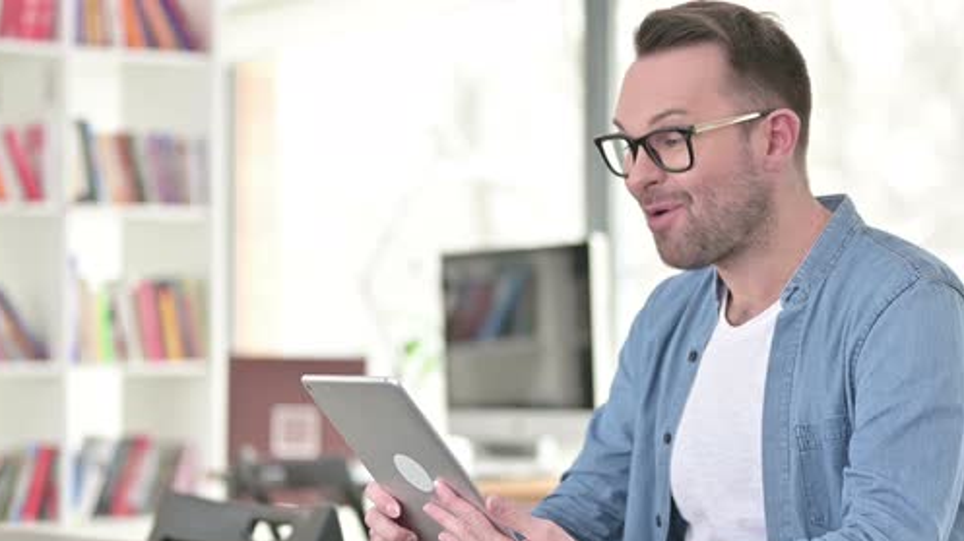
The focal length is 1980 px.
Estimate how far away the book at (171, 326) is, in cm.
574.6
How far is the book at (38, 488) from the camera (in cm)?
546.1
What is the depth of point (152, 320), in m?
5.699
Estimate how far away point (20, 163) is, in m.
5.449
